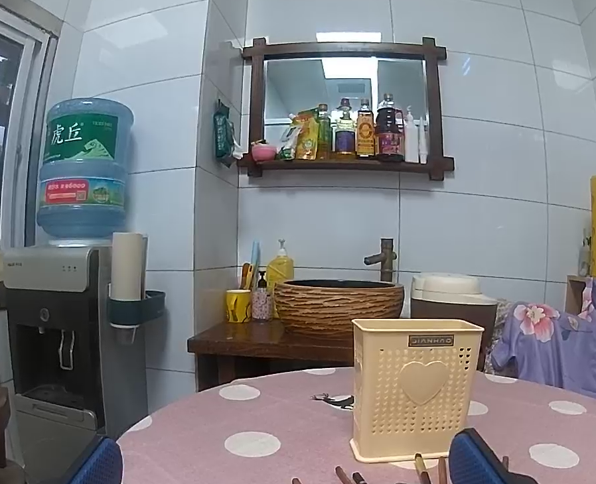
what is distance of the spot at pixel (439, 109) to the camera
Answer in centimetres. Roughly 138.6 centimetres from the viewpoint.
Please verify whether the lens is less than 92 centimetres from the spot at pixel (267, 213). No.
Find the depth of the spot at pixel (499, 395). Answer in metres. It's 0.607 metres away.
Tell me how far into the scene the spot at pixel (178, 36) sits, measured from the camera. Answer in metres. It's 1.148 metres away.
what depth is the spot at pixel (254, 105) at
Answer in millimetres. Depth: 1499 millimetres.
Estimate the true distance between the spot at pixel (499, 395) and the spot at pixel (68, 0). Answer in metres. It comes to 1.698 metres.
